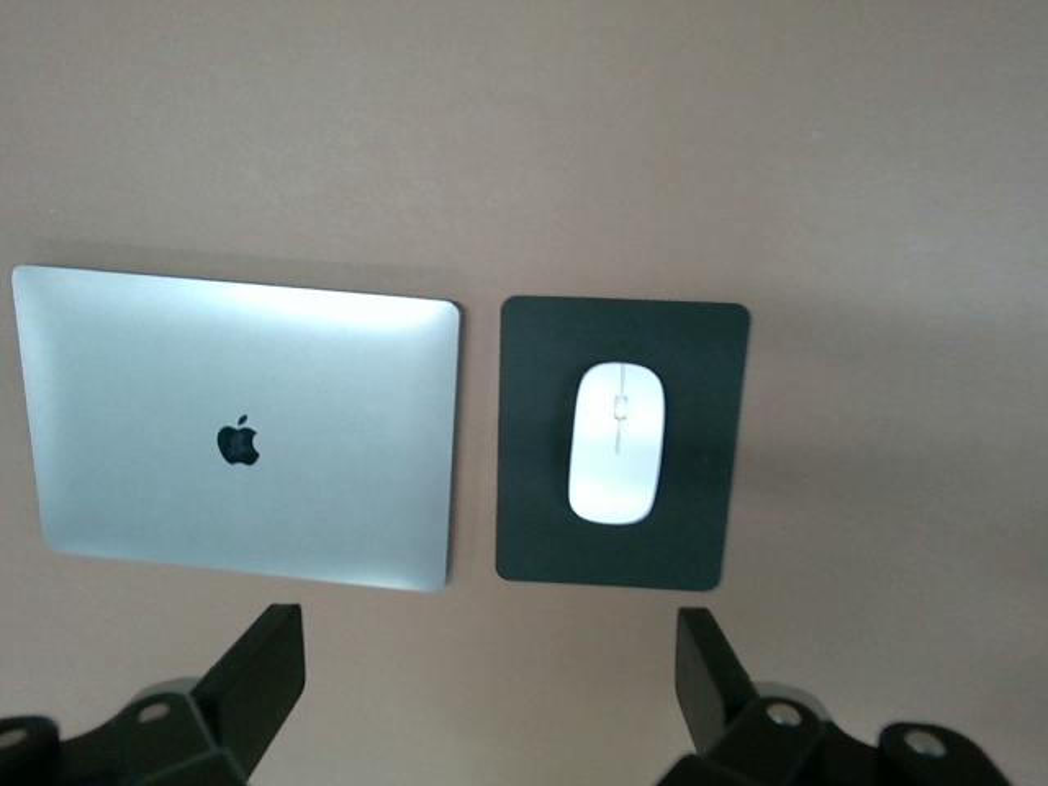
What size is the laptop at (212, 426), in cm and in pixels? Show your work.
Physical size ≈ 30.4 cm
Opposite edges: (28, 410), (450, 447)
Size in pixels = √((450 − 28)² + (447 − 410)²) = 424 px
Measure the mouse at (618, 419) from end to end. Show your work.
Physical size ≈ 11.3 cm
Opposite edges: (609, 524), (624, 363)
Size in pixels = √((624 − 609)² + (524 − 363)²) = 162 px
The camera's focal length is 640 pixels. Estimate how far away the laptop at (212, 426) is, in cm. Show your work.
Depth = focal length × physical size ÷ size in pixels = 640 × 30.4 ÷ 424 = 45.9 cm
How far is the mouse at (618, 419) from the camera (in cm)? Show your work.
Depth = focal length × physical size ÷ size in pixels = 640 × 11.3 ÷ 162 = 44.6 cm
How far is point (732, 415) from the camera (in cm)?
43.2
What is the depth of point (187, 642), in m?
0.495
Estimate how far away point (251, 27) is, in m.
0.389
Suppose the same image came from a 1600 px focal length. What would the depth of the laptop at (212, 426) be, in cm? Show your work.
Depth = focal length × physical size ÷ size in pixels = 1600 × 30.4 ÷ 424 = 114.7 cm
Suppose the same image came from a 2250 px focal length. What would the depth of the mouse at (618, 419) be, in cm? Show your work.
Depth = focal length × physical size ÷ size in pixels = 2250 × 11.3 ÷ 162 = 156.9 cm
